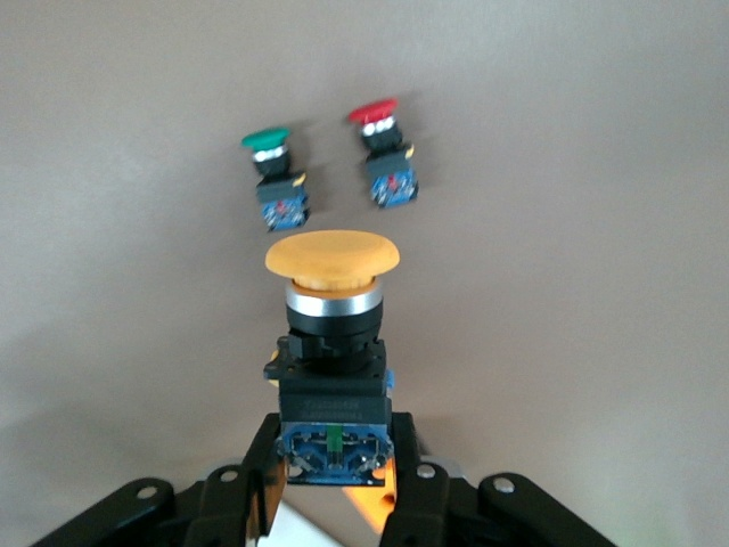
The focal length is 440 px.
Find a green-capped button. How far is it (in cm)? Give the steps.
Location: (271, 137)
Edges: (245, 146), (289, 132)
Span in the image = √((289 - 245)² + (146 - 132)²) = 46 px
Real span ≈ 3.6 cm
Distance = focal length · real span / span in the image = 440 · 3.6 / 46 = 34.4 cm
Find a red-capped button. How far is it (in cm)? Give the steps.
Location: (378, 111)
Edges: (350, 120), (397, 104)
Span in the image = √((397 - 350)² + (120 - 104)²) = 50 px
Real span ≈ 3.6 cm
Distance = focal length · real span / span in the image = 440 · 3.6 / 50 = 31.7 cm
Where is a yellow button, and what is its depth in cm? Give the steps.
Location: (330, 259)
Edges: (265, 260), (398, 260)
Span in the image = 398 - 265 = 133 px
Real span ≈ 4.0 cm
Distance = focal length · real span / span in the image = 440 · 4.0 / 133 = 13.2 cm
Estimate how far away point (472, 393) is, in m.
0.458
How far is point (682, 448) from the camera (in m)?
0.466
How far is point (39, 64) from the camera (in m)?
0.356
